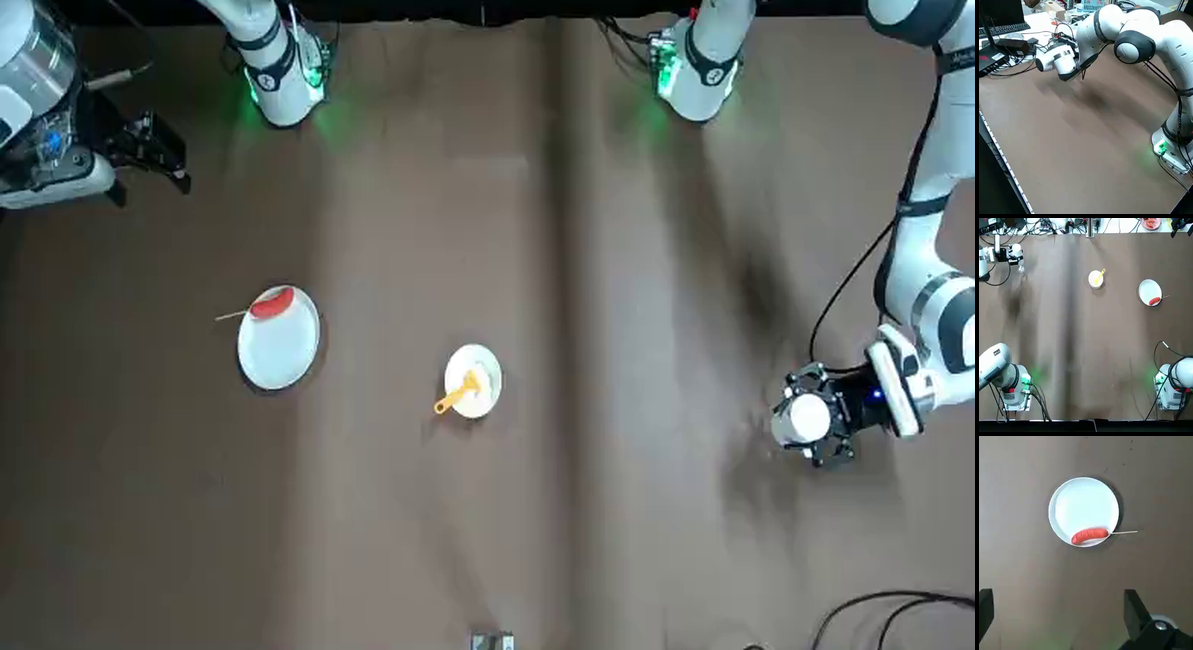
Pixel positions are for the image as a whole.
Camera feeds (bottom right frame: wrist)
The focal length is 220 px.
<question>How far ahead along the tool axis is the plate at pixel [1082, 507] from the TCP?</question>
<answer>roughly 17.4 inches</answer>
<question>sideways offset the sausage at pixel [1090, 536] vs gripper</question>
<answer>right 2.1 inches</answer>
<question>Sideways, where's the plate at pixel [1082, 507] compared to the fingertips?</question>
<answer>right 1.4 inches</answer>
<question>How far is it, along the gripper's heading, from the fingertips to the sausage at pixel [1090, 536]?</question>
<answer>roughly 16.4 inches</answer>
